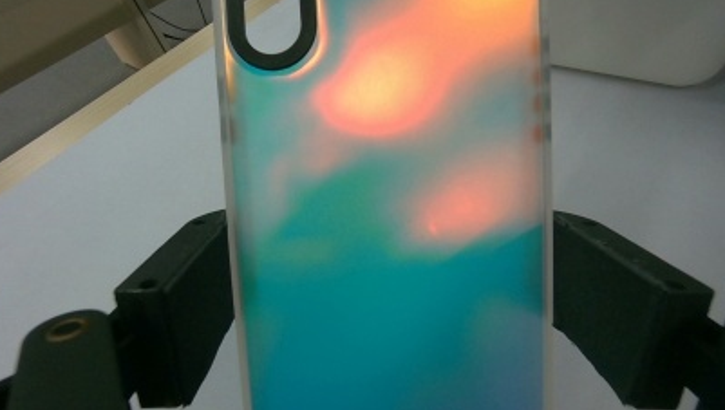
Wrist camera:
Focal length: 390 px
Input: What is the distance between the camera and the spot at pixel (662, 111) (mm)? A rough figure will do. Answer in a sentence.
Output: The spot at pixel (662, 111) has a depth from the camera of 241 mm.
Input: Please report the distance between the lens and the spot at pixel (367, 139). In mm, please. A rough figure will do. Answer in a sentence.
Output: Along the camera's viewing axis, the spot at pixel (367, 139) is 76 mm out.
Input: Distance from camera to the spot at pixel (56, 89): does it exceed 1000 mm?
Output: yes
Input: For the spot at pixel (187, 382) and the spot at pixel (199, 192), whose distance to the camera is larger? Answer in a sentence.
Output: Between the spot at pixel (187, 382) and the spot at pixel (199, 192), the more distant from the lens is the spot at pixel (199, 192).
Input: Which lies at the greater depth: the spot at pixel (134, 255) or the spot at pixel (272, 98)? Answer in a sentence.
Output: Out of the spot at pixel (134, 255) and the spot at pixel (272, 98), the one further from the camera is the spot at pixel (134, 255).
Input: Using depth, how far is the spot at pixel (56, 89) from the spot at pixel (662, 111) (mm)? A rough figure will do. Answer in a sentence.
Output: Between the spot at pixel (56, 89) and the spot at pixel (662, 111), the distance is 2355 mm.
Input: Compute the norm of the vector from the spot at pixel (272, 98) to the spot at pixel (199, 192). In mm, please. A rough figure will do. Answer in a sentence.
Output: The spot at pixel (272, 98) and the spot at pixel (199, 192) sit about 217 mm from each other.
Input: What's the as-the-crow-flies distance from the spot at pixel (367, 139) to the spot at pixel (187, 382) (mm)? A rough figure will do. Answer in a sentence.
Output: The distance of the spot at pixel (367, 139) from the spot at pixel (187, 382) is about 56 mm.
